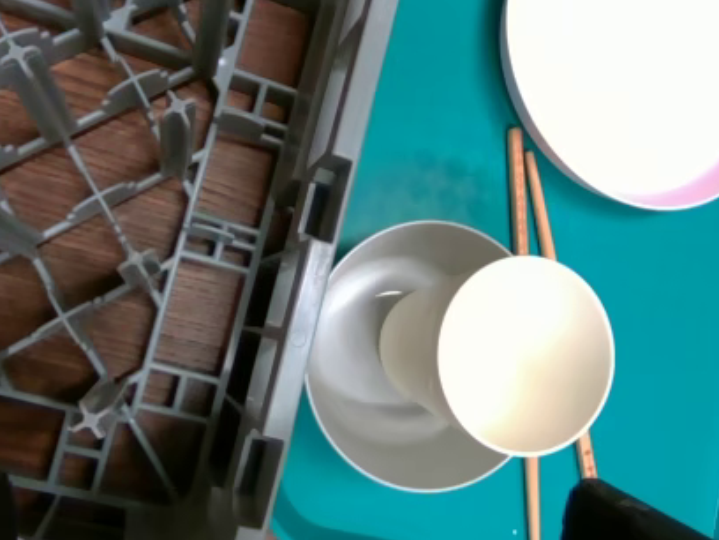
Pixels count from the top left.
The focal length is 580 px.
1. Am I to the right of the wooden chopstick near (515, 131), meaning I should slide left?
No
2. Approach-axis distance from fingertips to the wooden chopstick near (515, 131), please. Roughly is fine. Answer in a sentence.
Looking down the gripper's axis, the fingertips are behind the wooden chopstick near (515, 131) by 10 inches.
